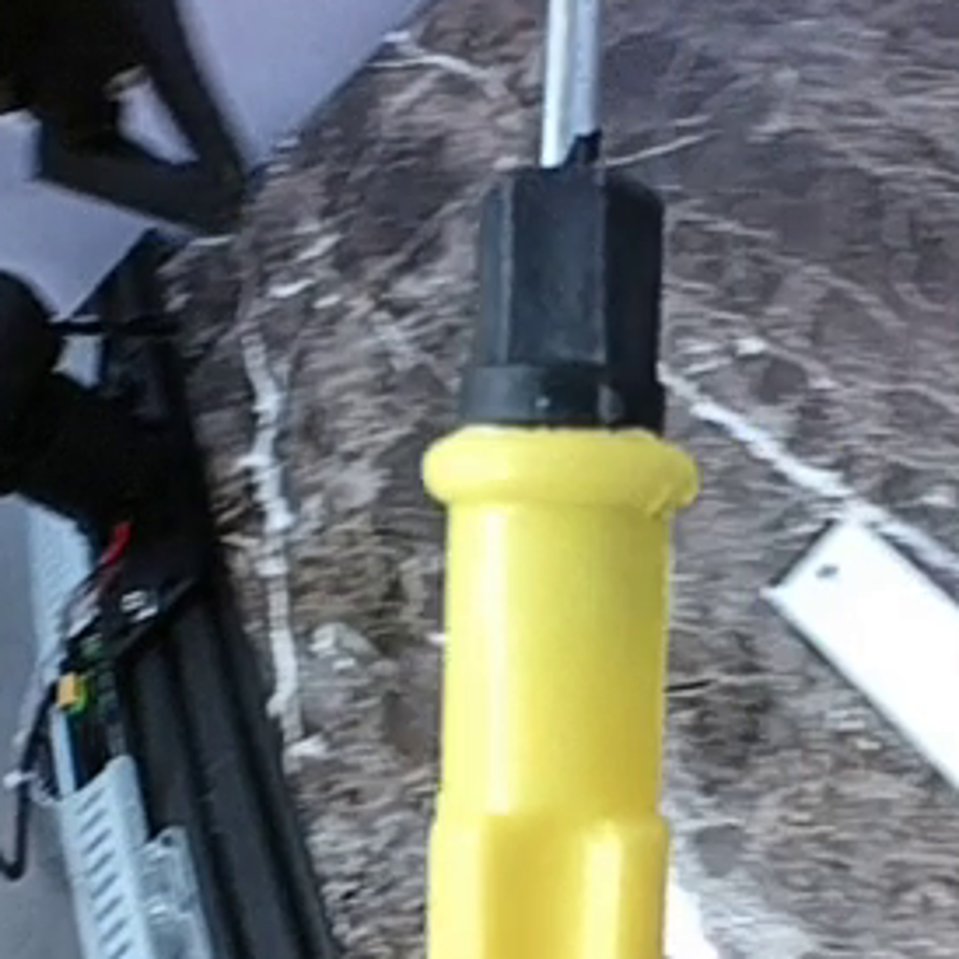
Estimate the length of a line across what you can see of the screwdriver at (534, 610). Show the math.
Actual size ≈ 1.5 cm
Edges: (446, 610), (666, 610)
Apparent size = 666 − 446 = 220 px
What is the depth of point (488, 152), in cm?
49.8
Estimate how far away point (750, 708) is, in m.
0.321
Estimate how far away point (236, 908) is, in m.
0.413
